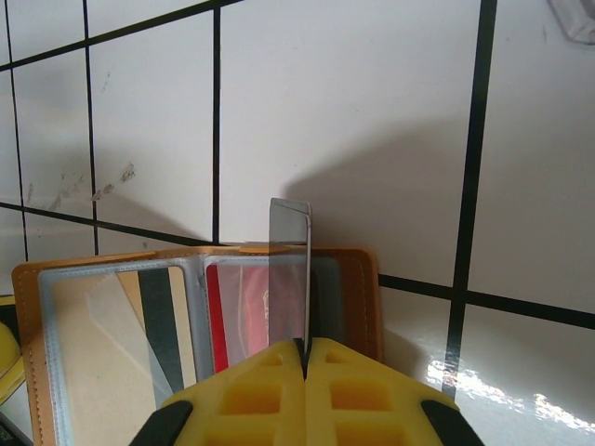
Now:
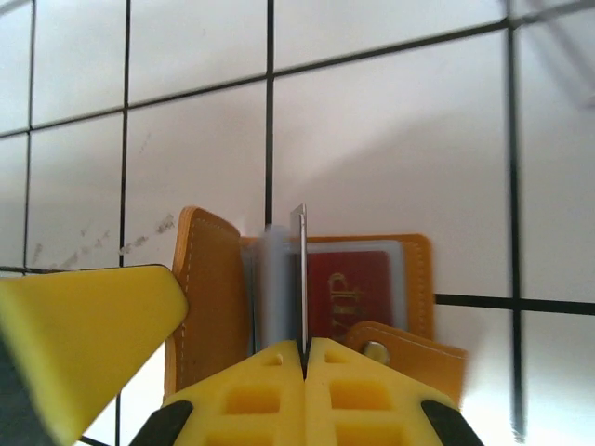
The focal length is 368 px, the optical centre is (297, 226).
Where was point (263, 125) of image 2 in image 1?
[211, 65]
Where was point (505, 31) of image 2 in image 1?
out of view
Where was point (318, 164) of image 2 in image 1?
[264, 114]
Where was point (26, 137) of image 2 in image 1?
[7, 71]
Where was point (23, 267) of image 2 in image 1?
[21, 205]
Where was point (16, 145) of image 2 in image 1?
[0, 80]
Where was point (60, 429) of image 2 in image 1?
out of view
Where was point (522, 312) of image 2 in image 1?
[465, 303]
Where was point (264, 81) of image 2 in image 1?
[211, 10]
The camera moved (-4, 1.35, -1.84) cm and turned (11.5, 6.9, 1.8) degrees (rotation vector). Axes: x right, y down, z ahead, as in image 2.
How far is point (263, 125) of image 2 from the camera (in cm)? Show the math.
Same point in image 1: (211, 65)
Lens distortion: small
With the camera's turn undone = (211, 65) rotated by (-11.5, -6.9, -1.8) degrees = (166, 146)
Shift in x = 166 − 263 = -97 px
Pixels from centre = 166 − 297 = -131 px
Depth = (focal length × move right − pixels from centre × move ahead) / shift = (368 × (-4) − (-131) × (-1.84)) / (-97) = (-1472 − 241.04) / (-97) = -1713.04 / (-97) = 17.7 cm
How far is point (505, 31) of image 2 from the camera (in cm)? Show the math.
Same point in image 1: out of view, so can't triangulate
Depth by eye ≈ 13.1 cm
